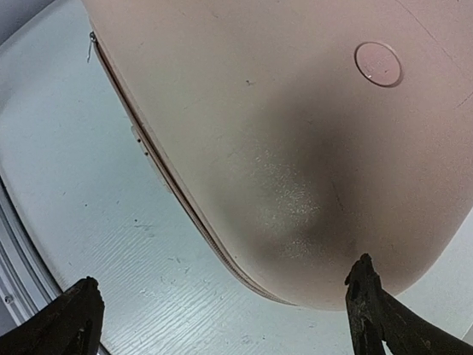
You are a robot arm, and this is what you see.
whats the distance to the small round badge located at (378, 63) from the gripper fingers ~12.7 cm
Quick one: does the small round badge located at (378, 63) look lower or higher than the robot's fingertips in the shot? higher
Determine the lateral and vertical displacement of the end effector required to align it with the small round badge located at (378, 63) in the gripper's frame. right by 7.8 cm, then up by 7.1 cm
